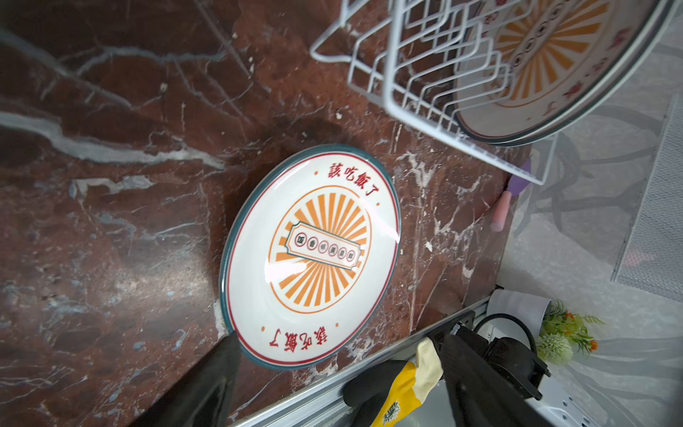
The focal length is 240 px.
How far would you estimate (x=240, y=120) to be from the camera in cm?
18.0

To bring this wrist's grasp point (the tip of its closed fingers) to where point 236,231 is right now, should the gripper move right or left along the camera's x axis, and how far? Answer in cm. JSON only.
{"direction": "left", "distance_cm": 7.2}

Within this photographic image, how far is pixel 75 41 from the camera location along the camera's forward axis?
0.124m

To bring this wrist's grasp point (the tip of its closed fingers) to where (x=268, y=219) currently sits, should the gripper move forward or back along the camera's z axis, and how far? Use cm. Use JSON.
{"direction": "forward", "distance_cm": 10.4}

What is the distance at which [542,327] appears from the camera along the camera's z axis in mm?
557

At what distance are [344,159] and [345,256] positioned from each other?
0.103m

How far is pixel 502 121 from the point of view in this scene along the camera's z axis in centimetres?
26.1

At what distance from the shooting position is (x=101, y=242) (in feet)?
0.481

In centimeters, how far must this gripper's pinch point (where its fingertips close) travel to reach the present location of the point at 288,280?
13.7

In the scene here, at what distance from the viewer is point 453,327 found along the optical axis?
0.505 metres

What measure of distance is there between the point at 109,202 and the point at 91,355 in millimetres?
95

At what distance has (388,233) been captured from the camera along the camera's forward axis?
29.1 centimetres

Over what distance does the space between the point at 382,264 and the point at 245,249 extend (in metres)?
0.171

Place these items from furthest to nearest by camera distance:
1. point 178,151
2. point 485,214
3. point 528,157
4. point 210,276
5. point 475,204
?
1. point 528,157
2. point 485,214
3. point 475,204
4. point 210,276
5. point 178,151

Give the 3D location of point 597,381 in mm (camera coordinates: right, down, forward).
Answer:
(615, 378, 572)

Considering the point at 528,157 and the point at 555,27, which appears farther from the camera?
the point at 528,157

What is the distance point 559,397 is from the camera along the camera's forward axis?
0.384 m

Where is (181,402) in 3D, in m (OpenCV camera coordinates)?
(-0.043, 0.048, 0.064)

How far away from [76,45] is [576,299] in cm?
92.0

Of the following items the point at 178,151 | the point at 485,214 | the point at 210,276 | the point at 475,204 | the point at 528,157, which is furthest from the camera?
the point at 528,157

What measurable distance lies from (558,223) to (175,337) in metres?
0.837

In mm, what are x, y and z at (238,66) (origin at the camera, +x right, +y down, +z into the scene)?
(-73, -98, 172)

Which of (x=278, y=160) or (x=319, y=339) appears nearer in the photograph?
(x=278, y=160)

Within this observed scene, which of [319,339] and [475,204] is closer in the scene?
[319,339]

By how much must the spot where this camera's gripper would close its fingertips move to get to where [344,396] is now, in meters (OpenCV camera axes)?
(0.006, 0.182, 0.230)

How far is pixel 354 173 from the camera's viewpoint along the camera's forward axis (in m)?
0.236

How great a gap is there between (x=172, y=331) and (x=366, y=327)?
0.767ft
